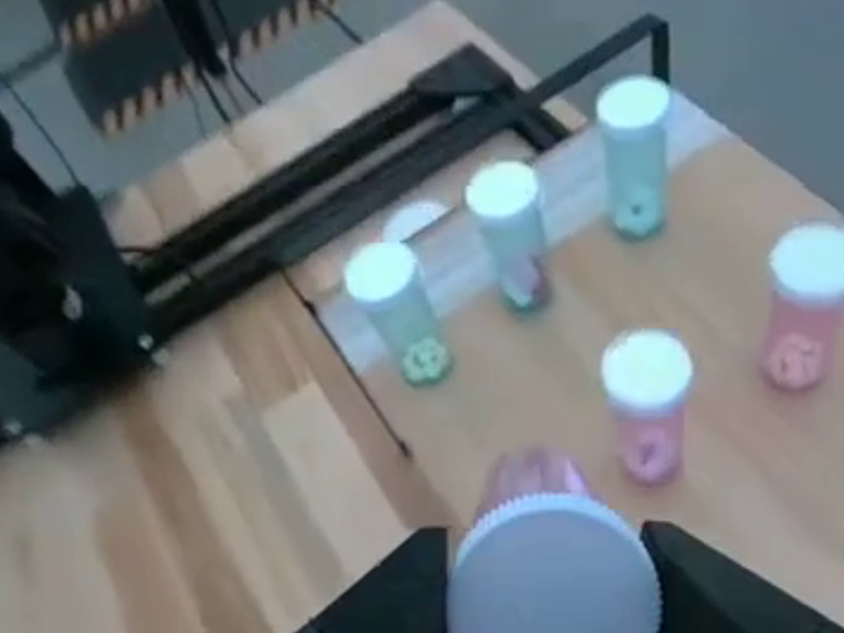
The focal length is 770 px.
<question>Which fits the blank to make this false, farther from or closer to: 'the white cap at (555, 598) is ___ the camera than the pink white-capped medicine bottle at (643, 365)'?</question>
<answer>farther from</answer>
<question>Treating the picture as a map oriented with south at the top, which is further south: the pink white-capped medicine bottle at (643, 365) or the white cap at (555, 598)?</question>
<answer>the pink white-capped medicine bottle</answer>
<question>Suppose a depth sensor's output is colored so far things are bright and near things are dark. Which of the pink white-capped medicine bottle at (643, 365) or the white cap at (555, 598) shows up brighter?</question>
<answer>the pink white-capped medicine bottle</answer>
